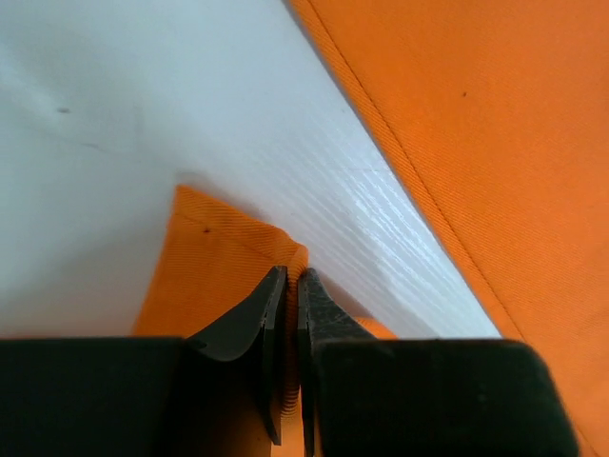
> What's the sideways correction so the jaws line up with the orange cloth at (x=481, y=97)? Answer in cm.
right by 8.4
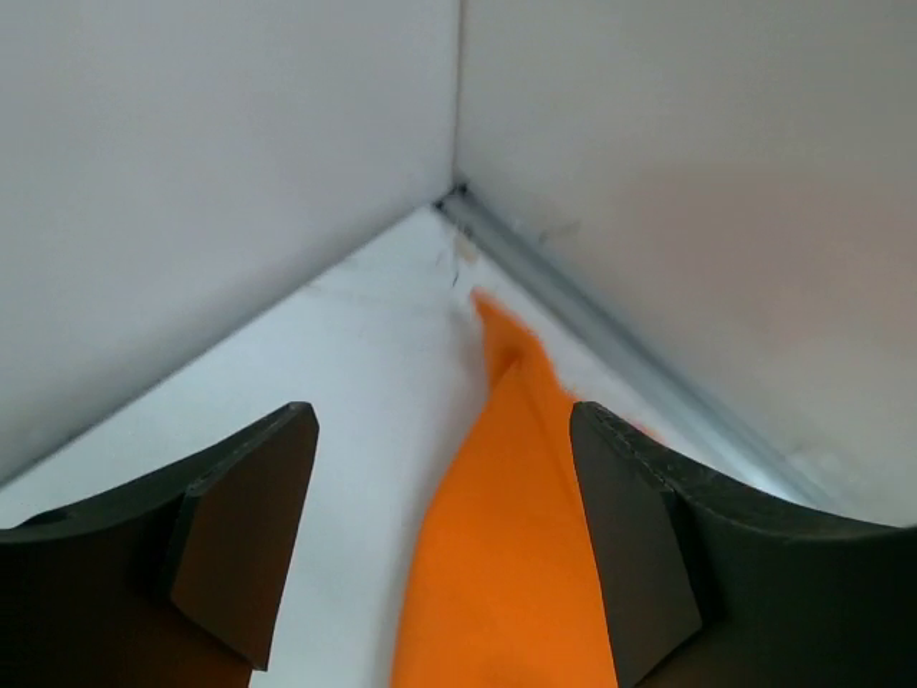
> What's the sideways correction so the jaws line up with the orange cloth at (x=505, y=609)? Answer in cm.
right by 3.2
